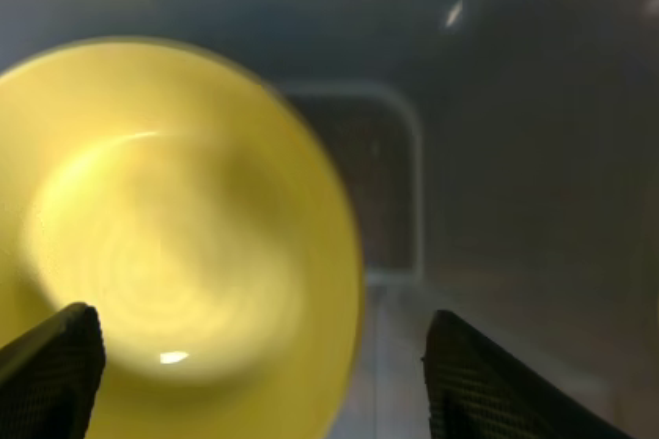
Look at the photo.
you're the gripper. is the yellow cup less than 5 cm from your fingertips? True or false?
False.

